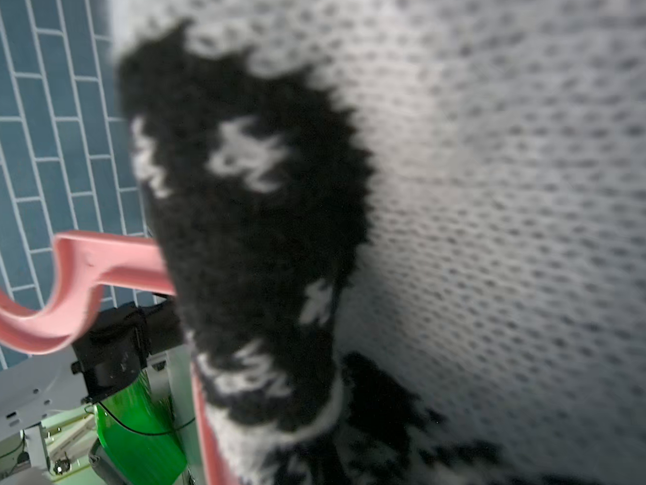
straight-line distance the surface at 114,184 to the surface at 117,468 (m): 0.523
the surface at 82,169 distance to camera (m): 0.559
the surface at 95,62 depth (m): 0.527
